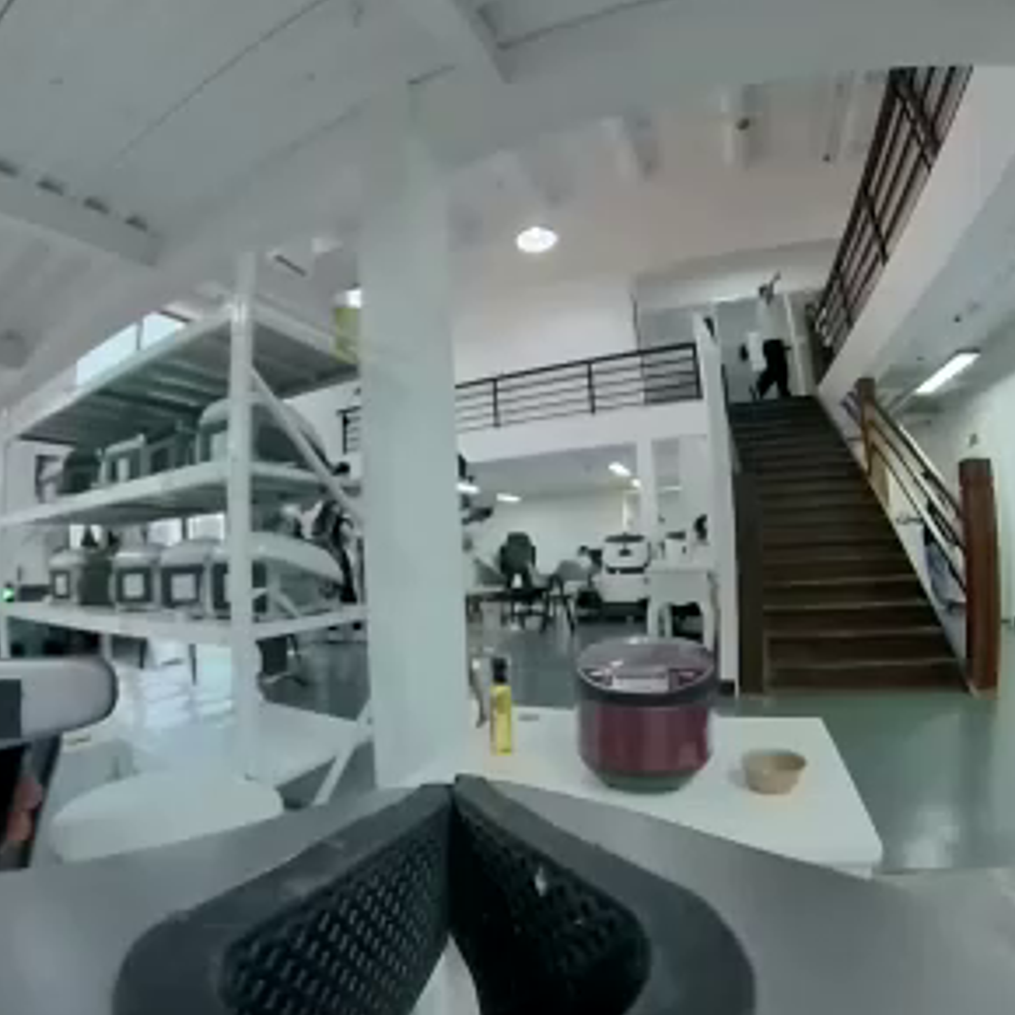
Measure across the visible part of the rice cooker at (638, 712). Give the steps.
Actual size ≈ 21.7 cm
Edge pixels: (575, 712), (708, 712)
Size in pixels = 708 - 575 = 133 px
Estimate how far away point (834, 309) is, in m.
4.874
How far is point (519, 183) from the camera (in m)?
6.975
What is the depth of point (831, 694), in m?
2.604
